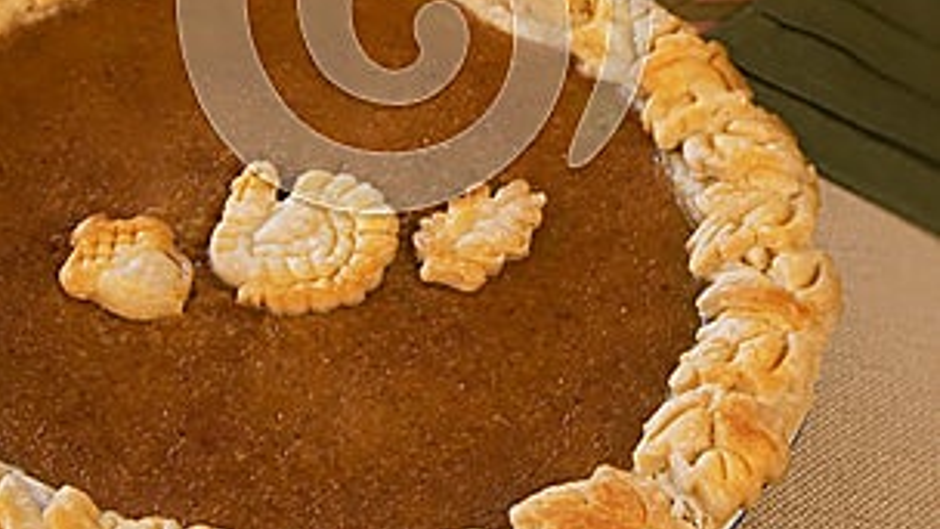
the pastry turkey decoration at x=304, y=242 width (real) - 4.8 cm
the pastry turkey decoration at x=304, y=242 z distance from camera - 75.6 cm
